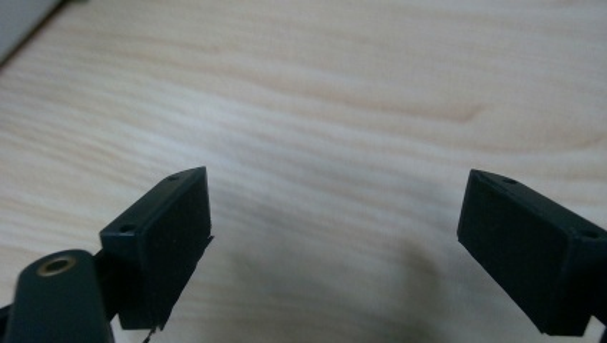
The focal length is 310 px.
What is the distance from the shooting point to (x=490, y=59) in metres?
0.160

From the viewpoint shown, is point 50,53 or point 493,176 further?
point 50,53

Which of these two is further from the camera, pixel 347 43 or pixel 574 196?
pixel 347 43

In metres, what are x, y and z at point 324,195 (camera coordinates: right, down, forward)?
(0.008, 0.009, 0.123)

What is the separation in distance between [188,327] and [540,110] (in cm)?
17.4

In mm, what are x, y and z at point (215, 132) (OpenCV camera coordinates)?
(-39, -17, 138)

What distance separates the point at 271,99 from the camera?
14.7 cm

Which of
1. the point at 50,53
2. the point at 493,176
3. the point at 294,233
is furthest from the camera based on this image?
the point at 50,53

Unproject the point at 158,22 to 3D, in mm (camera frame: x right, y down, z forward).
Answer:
(-82, -85, 175)

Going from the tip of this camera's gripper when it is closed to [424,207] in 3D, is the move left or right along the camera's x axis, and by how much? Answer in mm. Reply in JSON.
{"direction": "right", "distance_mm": 38}

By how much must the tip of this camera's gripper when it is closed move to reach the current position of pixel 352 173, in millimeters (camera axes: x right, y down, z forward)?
(12, -6, 15)

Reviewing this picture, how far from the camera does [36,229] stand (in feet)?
0.383

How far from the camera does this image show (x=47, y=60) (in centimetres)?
16.0

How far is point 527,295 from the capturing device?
70 millimetres

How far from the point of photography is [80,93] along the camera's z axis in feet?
0.489

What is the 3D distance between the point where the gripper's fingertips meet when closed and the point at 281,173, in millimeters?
24

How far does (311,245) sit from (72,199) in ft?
0.316

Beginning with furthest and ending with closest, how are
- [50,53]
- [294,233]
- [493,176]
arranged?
[50,53], [294,233], [493,176]

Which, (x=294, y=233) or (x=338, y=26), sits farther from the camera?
(x=338, y=26)

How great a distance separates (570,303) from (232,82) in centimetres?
14.4

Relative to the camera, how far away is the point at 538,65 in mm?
158

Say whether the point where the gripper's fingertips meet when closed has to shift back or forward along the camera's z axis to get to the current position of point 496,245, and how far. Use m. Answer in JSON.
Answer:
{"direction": "back", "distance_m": 0.033}

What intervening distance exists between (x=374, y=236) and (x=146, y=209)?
78 mm

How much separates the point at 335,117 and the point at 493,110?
7.4cm

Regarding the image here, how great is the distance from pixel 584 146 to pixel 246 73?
0.157 m

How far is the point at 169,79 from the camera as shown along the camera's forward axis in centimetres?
15.3

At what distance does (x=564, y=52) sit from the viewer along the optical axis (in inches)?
6.41
